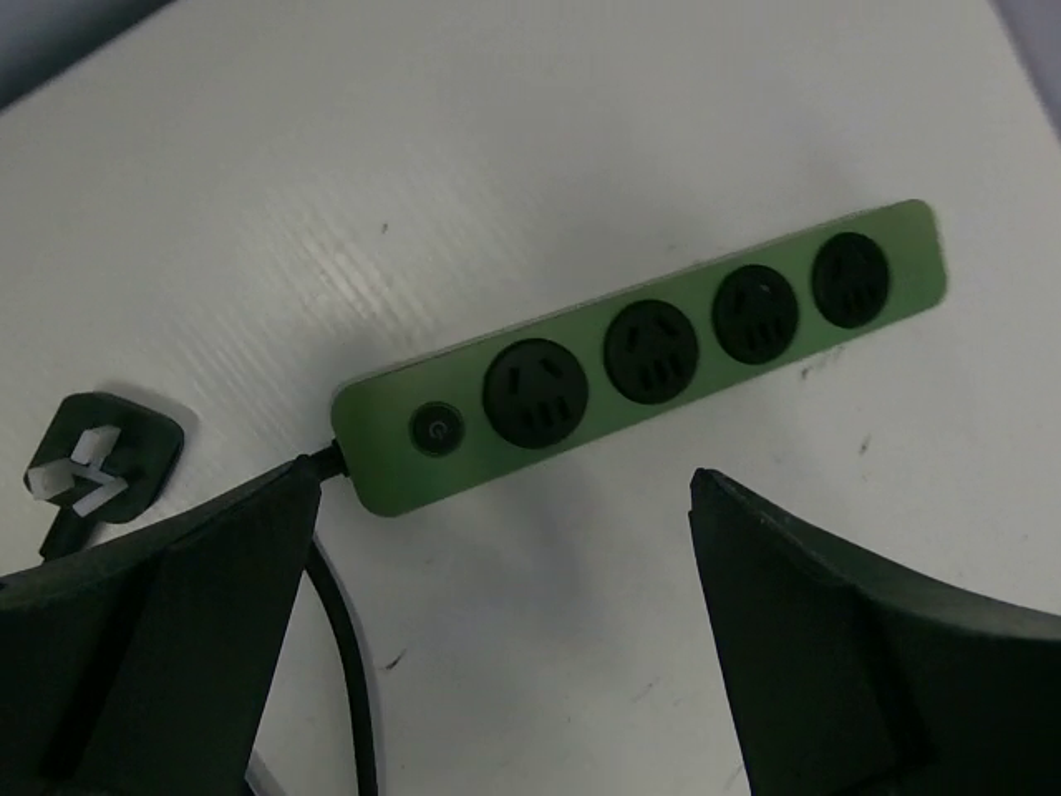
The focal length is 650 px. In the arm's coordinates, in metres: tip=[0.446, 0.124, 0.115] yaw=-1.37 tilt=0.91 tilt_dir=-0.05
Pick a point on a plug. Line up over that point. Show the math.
Plug: at (105, 460)
Spot straight below the gripper: (447, 452)
Error right in the picture ≈ -0.105 m
Error up in the picture ≈ -0.003 m
Picture right, in the arm's axes = (cos(yaw), sin(yaw)) = (cos(-1.37), sin(-1.37)) = (0.199, -0.980)
Picture up, in the arm's axes = (-sin(yaw), cos(yaw)) = (0.980, 0.199)
Move = error right · picture right + error up · picture up = -0.105 · (0.199, -0.980) + (-0.003) · (0.980, 0.199) = (-0.024, 0.102) m
Target = tip + move = (0.446, 0.124) + (-0.024, 0.102) = (0.422, 0.226) m
Distance to move = √((-0.024)² + 0.102²) = 0.105 m
Lined up to begin with (within 0.02 m)? 0.105 ≥ 0.02, so no
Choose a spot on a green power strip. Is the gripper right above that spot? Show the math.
Green power strip: at (418, 438)
Spot straight below the gripper: (447, 452)
Error right in the picture ≈ -0.009 m
Error up in the picture ≈ 0.005 m
Picture right, in the arm's axes = (cos(yaw), sin(yaw)) = (cos(-1.37), sin(-1.37)) = (0.199, -0.980)
Picture up, in the arm's axes = (-sin(yaw), cos(yaw)) = (0.980, 0.199)
Move = error right · picture right + error up · picture up = -0.009 · (0.199, -0.980) + 0.005 · (0.980, 0.199) = (0.003, 0.010) m
Target = tip + move = (0.446, 0.124) + (0.003, 0.010) = (0.449, 0.134) m
Distance to move = √(0.003² + 0.010²) = 0.010 m
Lined up (within 0.02 m)? 0.010 < 0.02, so yes
